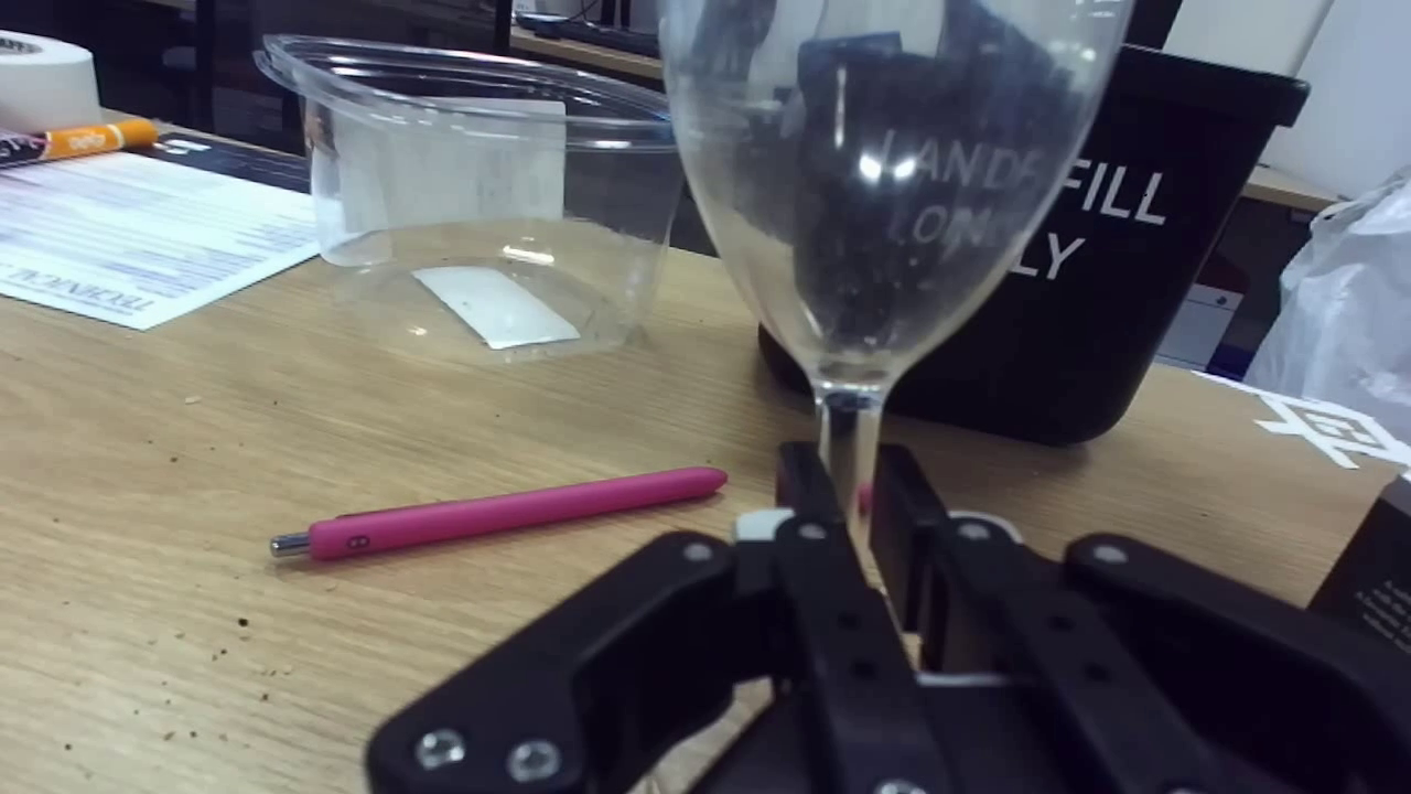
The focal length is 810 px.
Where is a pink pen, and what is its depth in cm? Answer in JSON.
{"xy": [359, 533], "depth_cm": 23.0}
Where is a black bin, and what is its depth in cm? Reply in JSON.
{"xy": [1031, 376], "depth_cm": 36.0}
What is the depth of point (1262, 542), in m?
0.342
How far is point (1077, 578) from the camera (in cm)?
11.8
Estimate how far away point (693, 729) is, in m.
0.118
